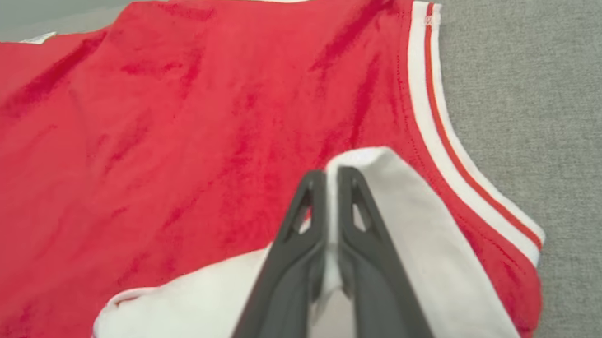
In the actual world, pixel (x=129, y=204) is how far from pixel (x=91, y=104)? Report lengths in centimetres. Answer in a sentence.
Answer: The real-world distance between pixel (x=129, y=204) and pixel (x=91, y=104) is approximately 8.3 cm.
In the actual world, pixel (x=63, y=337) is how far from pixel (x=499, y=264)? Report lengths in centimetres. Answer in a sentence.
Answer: The real-world distance between pixel (x=63, y=337) and pixel (x=499, y=264) is approximately 18.7 cm.
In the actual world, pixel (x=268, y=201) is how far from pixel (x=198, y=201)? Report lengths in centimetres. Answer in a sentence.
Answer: The real-world distance between pixel (x=268, y=201) and pixel (x=198, y=201) is approximately 3.4 cm.
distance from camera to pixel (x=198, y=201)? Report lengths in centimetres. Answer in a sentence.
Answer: Looking through the camera, pixel (x=198, y=201) is about 19.6 cm away.
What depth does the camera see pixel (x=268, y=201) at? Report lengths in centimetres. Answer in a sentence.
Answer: Relative to the camera, pixel (x=268, y=201) sits at a depth of 19.2 cm.
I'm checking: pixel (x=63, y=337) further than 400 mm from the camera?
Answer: No.
